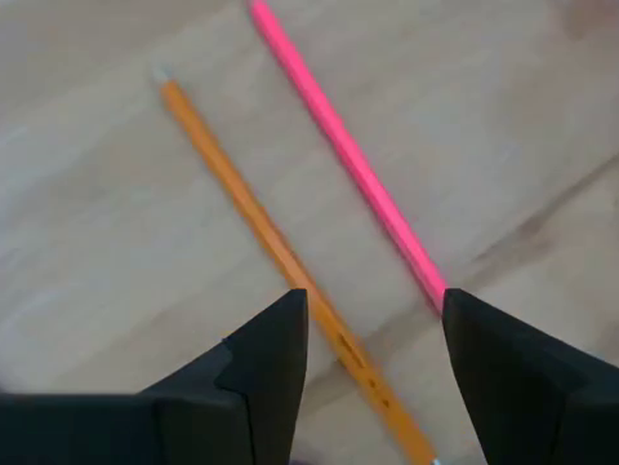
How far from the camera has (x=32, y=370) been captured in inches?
5.33

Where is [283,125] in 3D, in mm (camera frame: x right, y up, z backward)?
(-9, 39, -155)

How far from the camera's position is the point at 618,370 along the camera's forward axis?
6.1cm

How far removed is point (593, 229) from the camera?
144 millimetres

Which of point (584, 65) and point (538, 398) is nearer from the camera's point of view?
point (538, 398)

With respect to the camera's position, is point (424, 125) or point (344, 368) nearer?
point (344, 368)

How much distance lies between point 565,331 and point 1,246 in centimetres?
19.2

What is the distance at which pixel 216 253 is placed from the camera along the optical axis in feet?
0.472

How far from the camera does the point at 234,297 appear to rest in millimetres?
140

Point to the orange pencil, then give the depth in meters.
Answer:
[272, 246], 0.141 meters

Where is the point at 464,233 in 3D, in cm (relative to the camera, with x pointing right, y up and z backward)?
(5.5, 0.0, -14.4)

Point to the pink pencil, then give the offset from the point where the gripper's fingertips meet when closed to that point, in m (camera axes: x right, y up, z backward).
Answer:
[347, 146], offset (-0.004, 0.051, -0.042)

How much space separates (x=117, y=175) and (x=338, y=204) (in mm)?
78

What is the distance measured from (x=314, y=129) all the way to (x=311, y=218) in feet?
0.112

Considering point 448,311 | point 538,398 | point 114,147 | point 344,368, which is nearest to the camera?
point 538,398

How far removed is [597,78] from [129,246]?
0.622 feet

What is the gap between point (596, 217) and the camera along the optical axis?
14.5 cm

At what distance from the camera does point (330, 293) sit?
0.459ft

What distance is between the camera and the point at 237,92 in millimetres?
159
